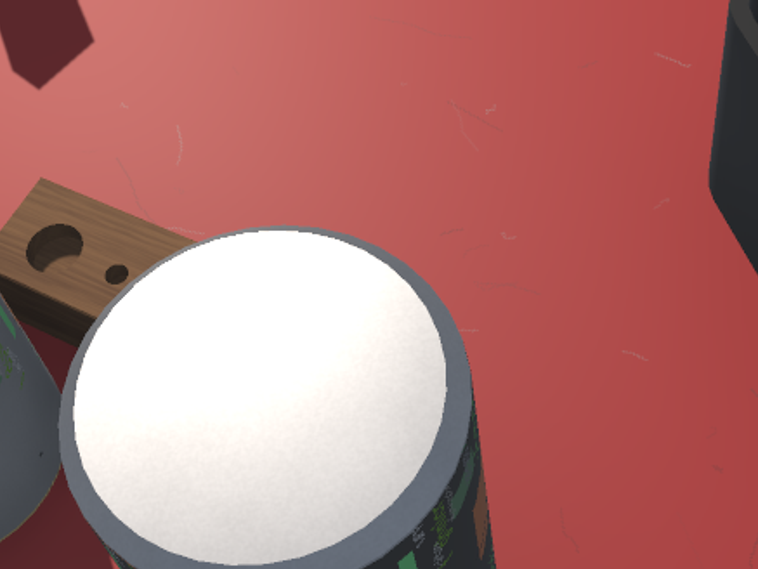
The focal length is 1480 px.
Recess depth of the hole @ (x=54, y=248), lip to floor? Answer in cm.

0.6

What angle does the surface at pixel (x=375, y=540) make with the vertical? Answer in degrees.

45

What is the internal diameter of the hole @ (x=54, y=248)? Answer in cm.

1.6

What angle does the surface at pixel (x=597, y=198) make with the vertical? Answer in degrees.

90

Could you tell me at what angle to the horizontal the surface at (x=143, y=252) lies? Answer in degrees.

0

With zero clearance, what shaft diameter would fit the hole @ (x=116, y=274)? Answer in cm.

0.6

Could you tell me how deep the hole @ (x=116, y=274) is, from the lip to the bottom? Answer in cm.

0.5

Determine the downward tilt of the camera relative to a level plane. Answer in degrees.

57

